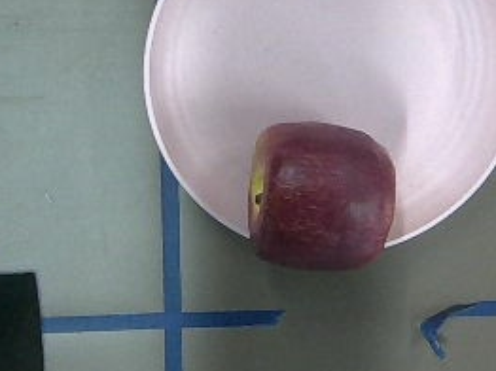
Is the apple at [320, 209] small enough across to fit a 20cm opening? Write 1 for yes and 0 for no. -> 1
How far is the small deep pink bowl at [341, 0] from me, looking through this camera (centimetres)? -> Depth: 47.2cm.
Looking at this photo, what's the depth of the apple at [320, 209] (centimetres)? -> The camera is 41.2cm from the apple at [320, 209].
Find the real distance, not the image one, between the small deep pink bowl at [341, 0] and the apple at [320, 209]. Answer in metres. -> Looks like 0.120m.
